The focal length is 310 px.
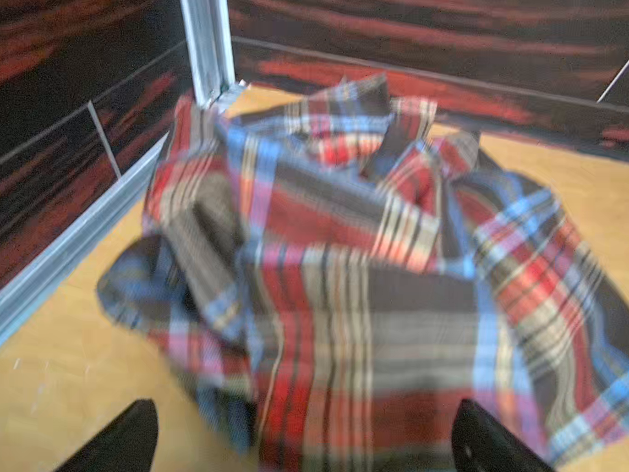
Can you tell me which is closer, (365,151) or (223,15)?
(365,151)

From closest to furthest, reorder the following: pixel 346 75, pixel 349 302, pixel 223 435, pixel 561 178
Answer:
pixel 349 302, pixel 223 435, pixel 561 178, pixel 346 75

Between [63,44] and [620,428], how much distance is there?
0.422 meters

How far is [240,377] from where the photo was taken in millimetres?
120

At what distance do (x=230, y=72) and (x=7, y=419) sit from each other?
389mm

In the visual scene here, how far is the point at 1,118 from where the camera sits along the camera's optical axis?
0.622 feet

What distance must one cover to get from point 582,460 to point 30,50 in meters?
0.402

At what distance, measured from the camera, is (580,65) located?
33.2cm

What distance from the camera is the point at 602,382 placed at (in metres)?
0.184

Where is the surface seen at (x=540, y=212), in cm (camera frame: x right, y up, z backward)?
(14.0, 1.4, -20.5)

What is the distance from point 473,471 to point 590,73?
1.327 ft

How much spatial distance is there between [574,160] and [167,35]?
45.5 centimetres

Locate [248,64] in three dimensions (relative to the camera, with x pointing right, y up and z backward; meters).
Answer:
(-0.087, 0.208, -0.395)

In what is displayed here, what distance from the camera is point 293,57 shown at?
37.8cm

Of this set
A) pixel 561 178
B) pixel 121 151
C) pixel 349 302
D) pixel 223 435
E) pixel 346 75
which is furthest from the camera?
pixel 346 75

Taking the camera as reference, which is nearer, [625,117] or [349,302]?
[349,302]

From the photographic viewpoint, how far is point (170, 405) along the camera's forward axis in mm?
155

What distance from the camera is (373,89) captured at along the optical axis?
29.0 centimetres

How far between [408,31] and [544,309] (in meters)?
0.293

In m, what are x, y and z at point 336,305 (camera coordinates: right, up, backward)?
(0.007, -0.023, -0.107)

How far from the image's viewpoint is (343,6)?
333 mm

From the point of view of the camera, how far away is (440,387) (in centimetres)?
10.4

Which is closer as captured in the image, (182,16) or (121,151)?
(121,151)
